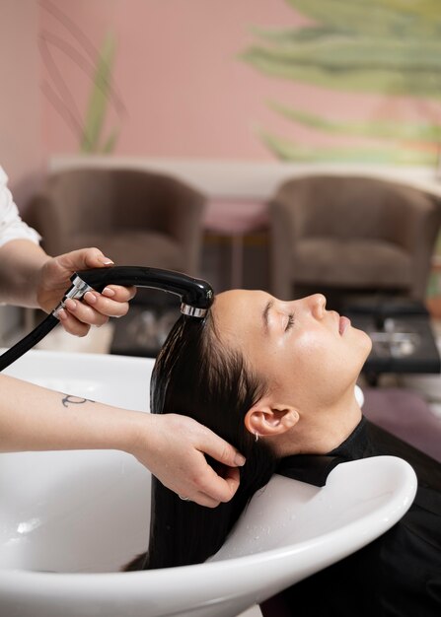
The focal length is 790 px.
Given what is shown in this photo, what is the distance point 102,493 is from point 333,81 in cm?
367

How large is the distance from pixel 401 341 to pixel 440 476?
194 centimetres

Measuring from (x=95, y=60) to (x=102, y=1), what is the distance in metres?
0.33

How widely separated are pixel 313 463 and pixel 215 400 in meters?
0.18

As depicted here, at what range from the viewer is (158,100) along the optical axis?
4586mm

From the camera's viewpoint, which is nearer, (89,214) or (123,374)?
(123,374)

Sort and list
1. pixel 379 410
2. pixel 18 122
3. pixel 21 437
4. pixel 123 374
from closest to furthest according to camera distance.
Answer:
pixel 21 437, pixel 123 374, pixel 379 410, pixel 18 122

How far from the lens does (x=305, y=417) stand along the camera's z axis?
4.06 ft

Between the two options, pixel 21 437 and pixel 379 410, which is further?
pixel 379 410

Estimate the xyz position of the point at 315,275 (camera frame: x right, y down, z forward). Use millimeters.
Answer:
(494, -172, 4133)

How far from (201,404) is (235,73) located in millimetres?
3691

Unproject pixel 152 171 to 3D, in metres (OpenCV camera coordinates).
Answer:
(-0.39, -0.78, 4.51)

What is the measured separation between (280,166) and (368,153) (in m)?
0.53

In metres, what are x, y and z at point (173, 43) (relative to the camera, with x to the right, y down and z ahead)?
(-0.27, -1.50, 4.50)

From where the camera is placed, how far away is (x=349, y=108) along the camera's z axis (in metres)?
4.64

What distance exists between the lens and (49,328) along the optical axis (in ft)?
3.72

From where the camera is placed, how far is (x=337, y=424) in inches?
49.9

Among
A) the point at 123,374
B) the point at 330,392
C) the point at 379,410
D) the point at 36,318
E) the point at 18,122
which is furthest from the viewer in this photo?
the point at 18,122

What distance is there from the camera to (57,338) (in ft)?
11.7

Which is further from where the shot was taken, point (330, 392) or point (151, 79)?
point (151, 79)

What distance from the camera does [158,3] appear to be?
4.46 meters

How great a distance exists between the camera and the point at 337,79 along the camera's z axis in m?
4.59

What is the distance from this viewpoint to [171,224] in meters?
4.39
